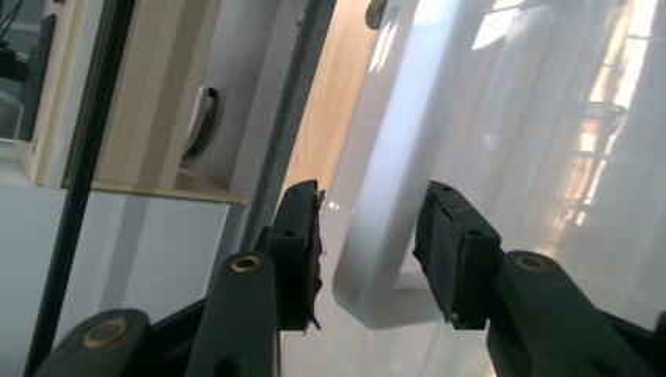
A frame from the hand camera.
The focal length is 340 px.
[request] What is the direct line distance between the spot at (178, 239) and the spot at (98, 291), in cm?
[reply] approx 31 centimeters
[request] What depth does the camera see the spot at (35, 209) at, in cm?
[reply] Approximately 103 centimeters.
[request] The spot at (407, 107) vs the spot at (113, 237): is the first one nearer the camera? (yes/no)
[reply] yes
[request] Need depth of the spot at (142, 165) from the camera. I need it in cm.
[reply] It's roughly 123 centimeters from the lens.
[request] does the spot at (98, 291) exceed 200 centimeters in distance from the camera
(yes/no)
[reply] no
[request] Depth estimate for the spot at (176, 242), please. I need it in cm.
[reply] The camera is 137 centimeters from the spot at (176, 242).
